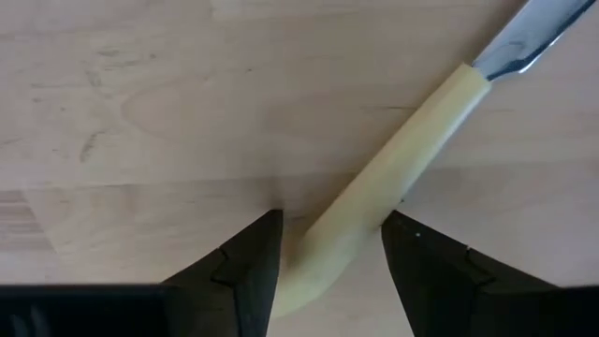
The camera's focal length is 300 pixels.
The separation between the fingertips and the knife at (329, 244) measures 0.8 centimeters.
